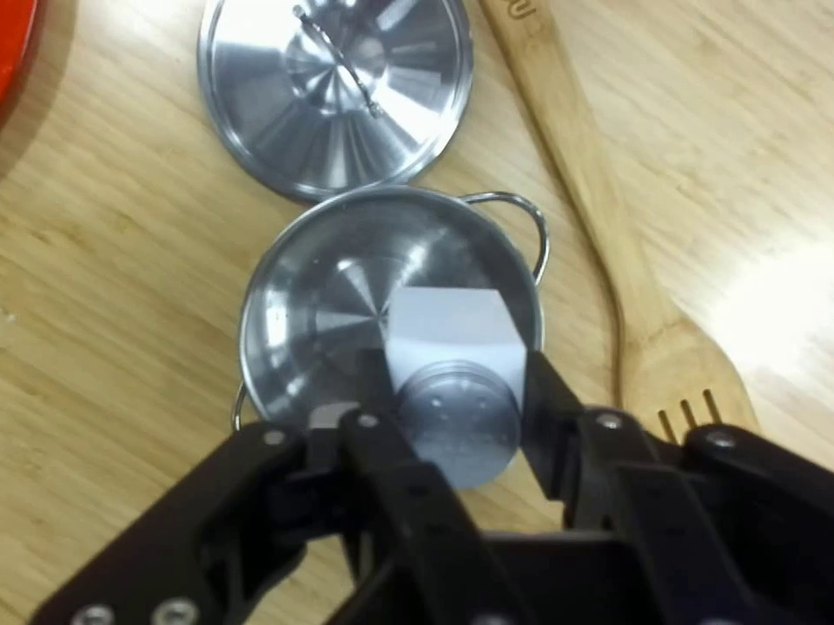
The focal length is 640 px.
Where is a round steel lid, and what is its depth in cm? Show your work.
Location: (334, 92)
Opposite edges: (205, 102), (466, 102)
Apparent size = 466 - 205 = 261 px
Real size ≈ 11.7 cm
Depth = focal length * real size / apparent size = 640 * 11.7 / 261 = 28.7 cm
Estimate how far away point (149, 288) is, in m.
0.303
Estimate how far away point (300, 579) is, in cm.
33.1
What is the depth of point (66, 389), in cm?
31.0
